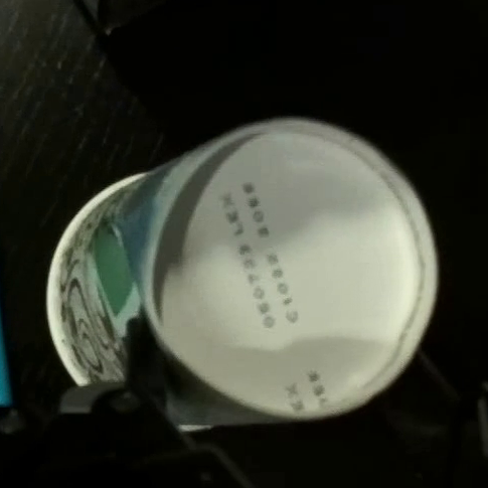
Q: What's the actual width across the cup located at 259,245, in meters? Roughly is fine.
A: 0.06
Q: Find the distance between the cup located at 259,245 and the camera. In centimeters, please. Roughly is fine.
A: 15
